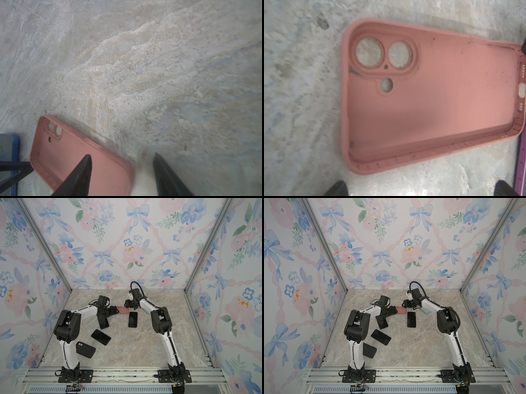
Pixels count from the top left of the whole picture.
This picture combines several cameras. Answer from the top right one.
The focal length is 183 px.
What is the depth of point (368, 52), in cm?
10.0
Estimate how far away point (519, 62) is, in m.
0.164
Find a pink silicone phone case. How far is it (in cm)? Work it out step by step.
Position in the image: (430, 99)
Endpoints: (434, 29), (434, 157)
Size in the image = 157 - 29 = 128 px
Real size ~ 7.8 cm
Depth = focal length * real size / size in the image = 183 * 7.8 / 128 = 11.2 cm
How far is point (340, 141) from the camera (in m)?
0.096
